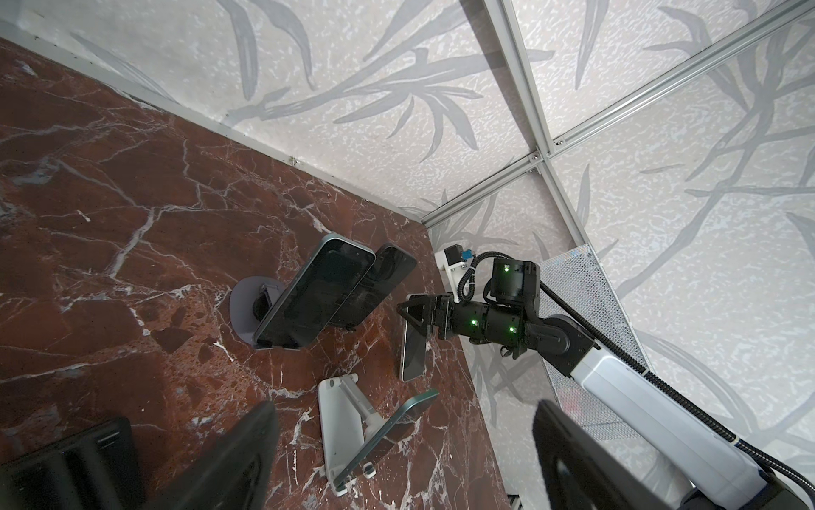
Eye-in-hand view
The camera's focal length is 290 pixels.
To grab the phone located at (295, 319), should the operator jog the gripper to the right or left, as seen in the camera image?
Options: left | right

left

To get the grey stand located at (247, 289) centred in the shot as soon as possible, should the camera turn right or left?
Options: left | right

left

